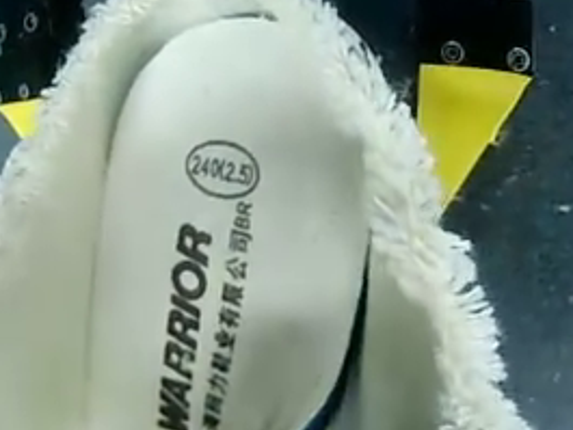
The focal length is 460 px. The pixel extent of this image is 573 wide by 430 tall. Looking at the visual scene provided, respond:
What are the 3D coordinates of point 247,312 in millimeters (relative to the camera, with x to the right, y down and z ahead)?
(-8, 21, 95)

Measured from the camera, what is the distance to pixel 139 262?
9.7 cm

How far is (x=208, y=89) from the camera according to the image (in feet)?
0.303

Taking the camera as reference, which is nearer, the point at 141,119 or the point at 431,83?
the point at 431,83

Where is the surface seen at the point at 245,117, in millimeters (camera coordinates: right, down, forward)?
(-8, -20, 92)

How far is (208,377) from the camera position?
9.6 centimetres

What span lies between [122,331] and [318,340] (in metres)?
0.044

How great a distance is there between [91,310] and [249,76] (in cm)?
6.2

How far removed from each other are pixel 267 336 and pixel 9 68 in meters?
0.091

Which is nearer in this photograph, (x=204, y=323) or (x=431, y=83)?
(x=431, y=83)

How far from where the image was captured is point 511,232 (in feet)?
0.330

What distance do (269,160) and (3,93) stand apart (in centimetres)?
7.2

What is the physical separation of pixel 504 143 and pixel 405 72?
0.100 ft

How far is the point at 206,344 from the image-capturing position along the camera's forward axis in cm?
9.6

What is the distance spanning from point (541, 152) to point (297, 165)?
0.202 ft

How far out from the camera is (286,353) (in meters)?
0.094

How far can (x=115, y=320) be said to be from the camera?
3.78 inches

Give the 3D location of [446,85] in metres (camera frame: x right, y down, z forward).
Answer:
(0.027, -0.023, 0.073)

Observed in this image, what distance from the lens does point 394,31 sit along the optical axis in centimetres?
11.3

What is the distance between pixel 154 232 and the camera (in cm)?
9.7

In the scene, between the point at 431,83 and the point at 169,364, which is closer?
the point at 431,83
